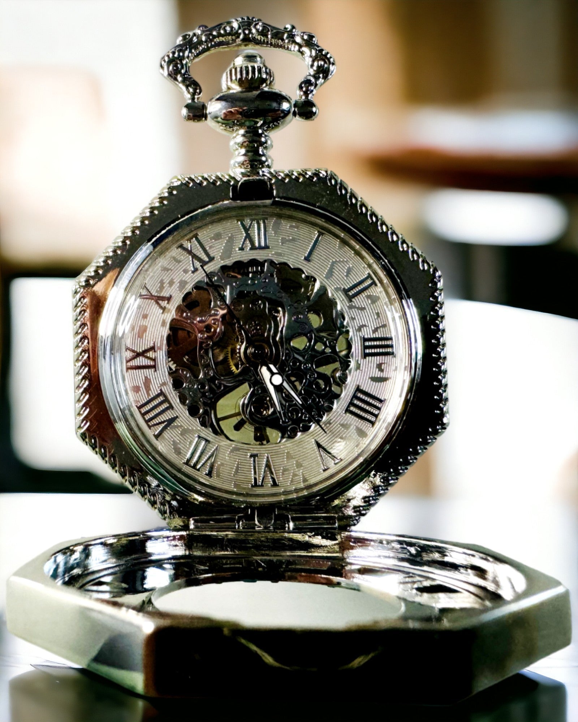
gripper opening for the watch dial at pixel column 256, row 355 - 39 millimeters.
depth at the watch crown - 164 millimeters.
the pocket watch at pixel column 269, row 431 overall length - 84 millimeters.
